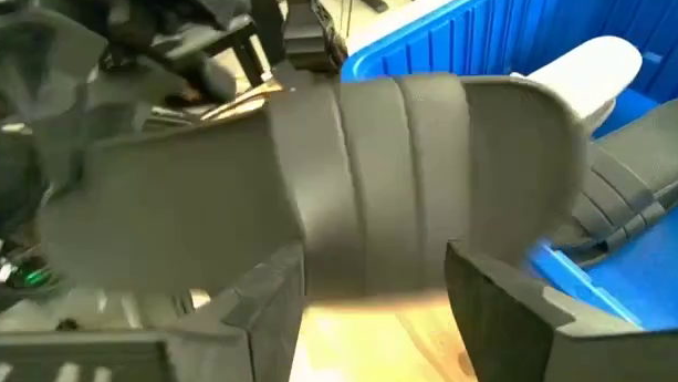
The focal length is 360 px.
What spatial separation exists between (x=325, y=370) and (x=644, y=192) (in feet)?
1.27

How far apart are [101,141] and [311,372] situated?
34.1cm

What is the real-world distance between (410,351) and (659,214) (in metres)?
0.32

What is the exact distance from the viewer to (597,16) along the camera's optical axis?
20.03 inches

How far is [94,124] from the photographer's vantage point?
17.4cm

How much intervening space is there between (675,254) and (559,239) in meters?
0.15

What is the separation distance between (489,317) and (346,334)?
1.230 ft

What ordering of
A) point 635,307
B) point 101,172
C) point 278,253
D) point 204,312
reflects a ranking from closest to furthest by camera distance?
point 204,312 < point 278,253 < point 101,172 < point 635,307

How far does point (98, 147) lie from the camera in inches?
6.67

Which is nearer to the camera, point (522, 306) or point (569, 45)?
point (522, 306)

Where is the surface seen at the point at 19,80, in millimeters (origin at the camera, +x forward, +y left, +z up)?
(167, 145, 50)

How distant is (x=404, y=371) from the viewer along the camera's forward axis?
39.0 centimetres

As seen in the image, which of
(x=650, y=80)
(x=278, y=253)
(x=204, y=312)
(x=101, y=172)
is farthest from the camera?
(x=650, y=80)

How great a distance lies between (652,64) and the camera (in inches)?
19.02

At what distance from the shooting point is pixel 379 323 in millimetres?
425

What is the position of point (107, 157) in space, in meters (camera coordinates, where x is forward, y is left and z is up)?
(0.169, 0.107, 0.015)

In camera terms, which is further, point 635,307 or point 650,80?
point 650,80

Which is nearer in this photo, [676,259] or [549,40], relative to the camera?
[676,259]

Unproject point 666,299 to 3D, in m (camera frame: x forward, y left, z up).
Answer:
(0.369, -0.348, -0.115)

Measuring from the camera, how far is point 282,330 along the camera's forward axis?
7.6cm

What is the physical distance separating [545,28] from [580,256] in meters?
0.34

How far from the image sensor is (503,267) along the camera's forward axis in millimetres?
85

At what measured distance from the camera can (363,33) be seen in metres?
0.73
